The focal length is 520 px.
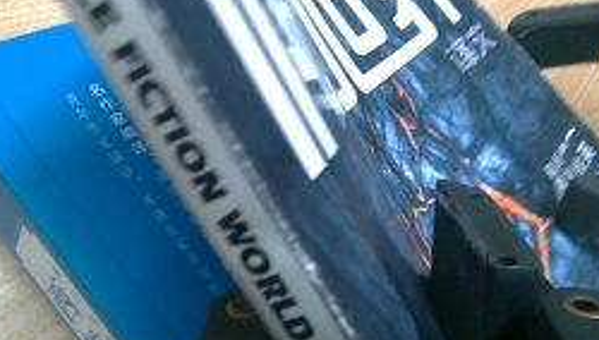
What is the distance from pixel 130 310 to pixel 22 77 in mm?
54

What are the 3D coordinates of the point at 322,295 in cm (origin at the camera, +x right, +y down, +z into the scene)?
(0.3, 1.5, 6.0)

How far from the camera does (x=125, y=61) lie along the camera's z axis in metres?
0.064

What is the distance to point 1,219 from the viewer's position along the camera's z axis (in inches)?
4.52

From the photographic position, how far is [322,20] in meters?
0.152

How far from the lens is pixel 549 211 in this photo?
16.2 centimetres

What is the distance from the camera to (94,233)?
0.105 meters

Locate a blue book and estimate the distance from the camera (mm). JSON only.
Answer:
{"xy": [63, 197], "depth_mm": 106}

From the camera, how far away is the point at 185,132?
6.5 centimetres

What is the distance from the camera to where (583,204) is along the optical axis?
0.146m

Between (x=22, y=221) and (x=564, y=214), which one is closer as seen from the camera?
(x=22, y=221)

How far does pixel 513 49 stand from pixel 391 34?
0.060 metres

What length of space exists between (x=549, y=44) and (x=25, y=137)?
18.4cm

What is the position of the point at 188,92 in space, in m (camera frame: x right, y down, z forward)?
(-0.013, -0.009, 0.064)

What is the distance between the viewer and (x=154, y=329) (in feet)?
0.337

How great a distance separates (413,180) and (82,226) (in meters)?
0.078

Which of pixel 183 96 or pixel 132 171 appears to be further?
pixel 132 171

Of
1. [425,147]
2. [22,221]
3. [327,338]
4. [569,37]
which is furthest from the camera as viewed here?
[569,37]
